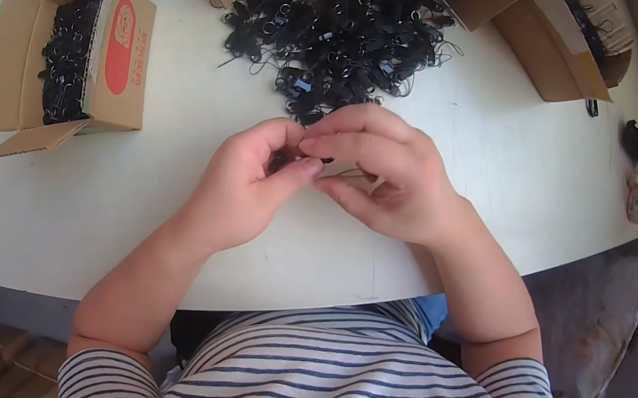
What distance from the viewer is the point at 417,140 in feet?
0.581

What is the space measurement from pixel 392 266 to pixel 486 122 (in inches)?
7.24

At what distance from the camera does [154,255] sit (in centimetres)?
19.7

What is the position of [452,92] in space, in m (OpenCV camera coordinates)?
(0.140, -0.109, 0.275)

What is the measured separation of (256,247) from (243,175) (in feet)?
0.362

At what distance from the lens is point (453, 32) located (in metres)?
0.265

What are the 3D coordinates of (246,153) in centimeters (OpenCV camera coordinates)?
(-4.8, -3.1, 19.6)

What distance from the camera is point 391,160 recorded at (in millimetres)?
170

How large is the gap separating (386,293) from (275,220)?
136mm

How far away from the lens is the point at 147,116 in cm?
25.6

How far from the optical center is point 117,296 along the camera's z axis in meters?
0.212

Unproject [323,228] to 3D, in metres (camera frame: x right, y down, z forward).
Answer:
(0.005, 0.028, 0.285)

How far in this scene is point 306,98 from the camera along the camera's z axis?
25.8 cm

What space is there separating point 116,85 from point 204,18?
118 millimetres

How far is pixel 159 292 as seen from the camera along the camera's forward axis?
21.1 centimetres

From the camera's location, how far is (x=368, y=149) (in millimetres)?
169

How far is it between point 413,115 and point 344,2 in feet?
0.417
